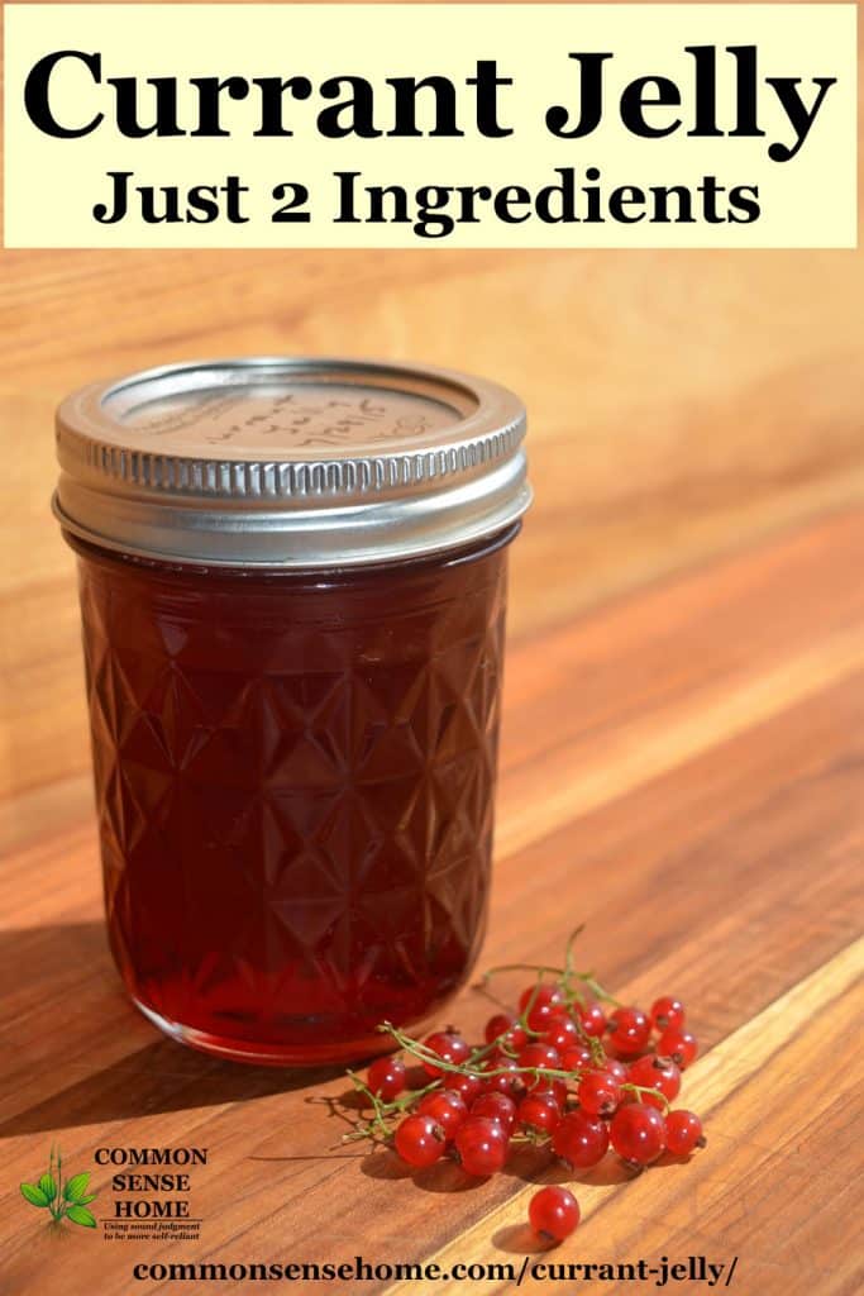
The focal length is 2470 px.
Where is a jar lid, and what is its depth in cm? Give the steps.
Pixel: (291, 463)
Endpoints: (62, 463), (525, 460)
Apparent size = √((525 − 62)² + (463 − 460)²) = 463 px
Actual size ≈ 6.8 cm
Distance from the camera = focal length × actual size ÷ apparent size = 2470 × 6.8 ÷ 463 = 36.3 cm
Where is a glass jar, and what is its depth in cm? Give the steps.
Pixel: (292, 687)
Endpoints: (292, 361), (292, 1061)
Apparent size = 1061 − 361 = 700 px
Actual size ≈ 10.6 cm
Distance from the camera = focal length × actual size ÷ apparent size = 2470 × 10.6 ÷ 700 = 37.4 cm
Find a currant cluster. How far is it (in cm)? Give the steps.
Pixel: (542, 1086)
Endpoints: (347, 1135), (692, 1061)
Apparent size = √((692 − 347)² + (1135 − 1061)²) = 353 px
Actual size ≈ 5.4 cm
Distance from the camera = focal length × actual size ÷ apparent size = 2470 × 5.4 ÷ 353 = 37.8 cm
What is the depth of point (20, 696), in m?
0.461
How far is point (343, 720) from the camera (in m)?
0.366
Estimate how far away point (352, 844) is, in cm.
37.5
